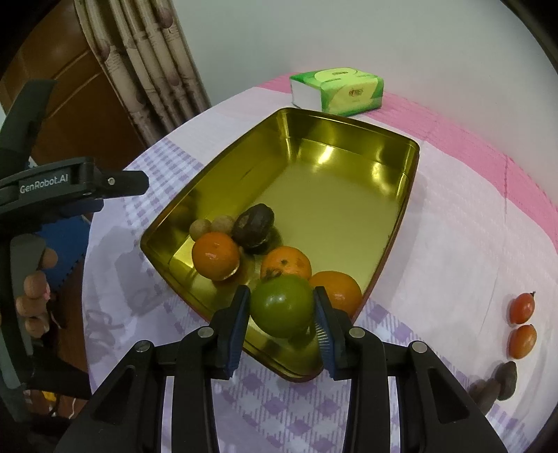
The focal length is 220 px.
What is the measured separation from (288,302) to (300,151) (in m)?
0.211

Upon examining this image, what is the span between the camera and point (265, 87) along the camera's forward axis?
42.7 centimetres

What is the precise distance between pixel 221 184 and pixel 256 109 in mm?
229

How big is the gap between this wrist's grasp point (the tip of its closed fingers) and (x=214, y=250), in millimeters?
67

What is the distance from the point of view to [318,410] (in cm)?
11.5

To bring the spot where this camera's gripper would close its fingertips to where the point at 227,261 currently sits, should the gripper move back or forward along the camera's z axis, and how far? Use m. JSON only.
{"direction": "forward", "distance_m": 0.036}

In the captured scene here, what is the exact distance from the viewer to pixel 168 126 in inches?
35.28

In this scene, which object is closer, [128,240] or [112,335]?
[112,335]

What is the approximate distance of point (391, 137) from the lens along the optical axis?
18.8 cm

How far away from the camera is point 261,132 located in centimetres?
23.3

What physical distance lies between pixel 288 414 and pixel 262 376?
3.7cm

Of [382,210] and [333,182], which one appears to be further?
[333,182]

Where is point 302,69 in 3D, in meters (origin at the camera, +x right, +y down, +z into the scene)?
(0.062, -0.460, 0.459)

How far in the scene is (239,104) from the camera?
387 mm

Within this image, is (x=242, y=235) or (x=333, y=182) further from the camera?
(x=333, y=182)

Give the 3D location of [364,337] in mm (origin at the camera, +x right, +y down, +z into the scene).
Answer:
(33, 39, 73)

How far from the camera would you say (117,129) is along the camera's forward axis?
2.415 feet

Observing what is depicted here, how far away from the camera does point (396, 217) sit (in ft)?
0.612

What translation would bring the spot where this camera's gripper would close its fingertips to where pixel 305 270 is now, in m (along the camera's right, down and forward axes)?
(0.017, -0.012, 0.022)

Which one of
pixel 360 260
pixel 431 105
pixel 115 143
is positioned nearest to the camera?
pixel 360 260

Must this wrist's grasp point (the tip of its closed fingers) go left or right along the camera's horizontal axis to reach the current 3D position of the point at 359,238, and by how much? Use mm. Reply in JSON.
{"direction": "right", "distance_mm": 70}

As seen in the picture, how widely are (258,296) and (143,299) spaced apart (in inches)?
6.33

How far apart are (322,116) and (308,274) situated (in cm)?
18.6

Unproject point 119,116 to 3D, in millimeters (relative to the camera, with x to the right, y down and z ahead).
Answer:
(-776, -577, 700)

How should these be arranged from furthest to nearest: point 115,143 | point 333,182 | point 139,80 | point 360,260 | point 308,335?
point 115,143, point 139,80, point 333,182, point 360,260, point 308,335

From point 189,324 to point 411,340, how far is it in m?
0.184

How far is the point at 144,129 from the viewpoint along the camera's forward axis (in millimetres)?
824
